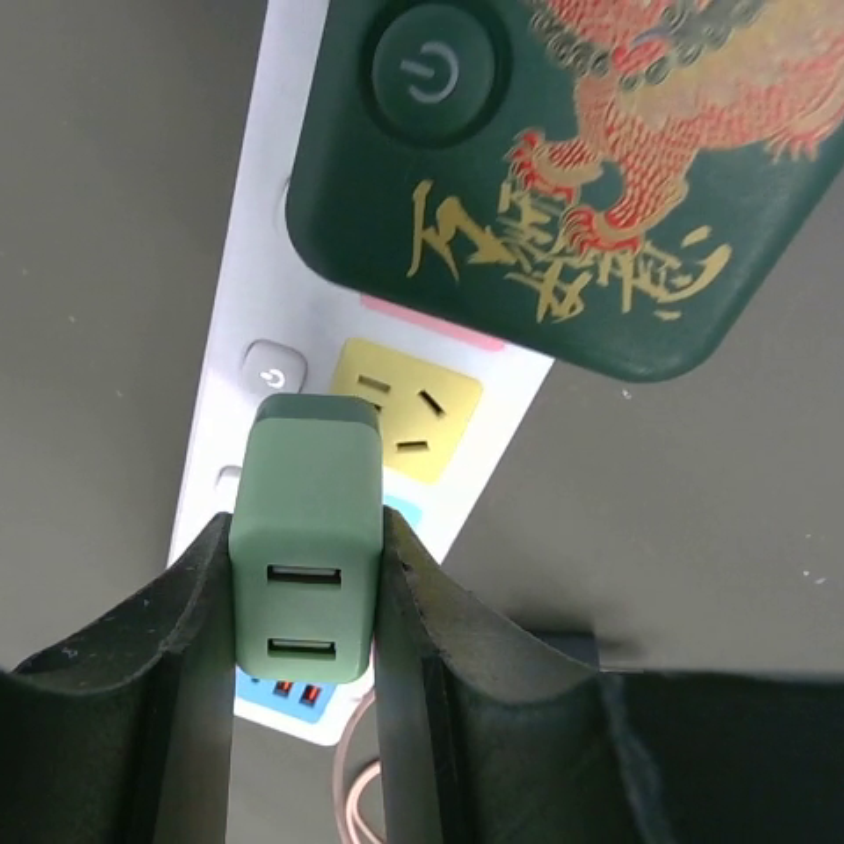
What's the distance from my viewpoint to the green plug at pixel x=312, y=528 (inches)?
about 4.6in

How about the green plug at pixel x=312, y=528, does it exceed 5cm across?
no

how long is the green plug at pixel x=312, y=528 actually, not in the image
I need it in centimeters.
about 5.6cm

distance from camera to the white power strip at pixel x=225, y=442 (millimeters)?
about 185mm

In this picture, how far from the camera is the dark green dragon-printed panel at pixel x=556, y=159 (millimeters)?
about 73mm

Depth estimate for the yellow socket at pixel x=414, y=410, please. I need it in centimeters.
about 16.6cm

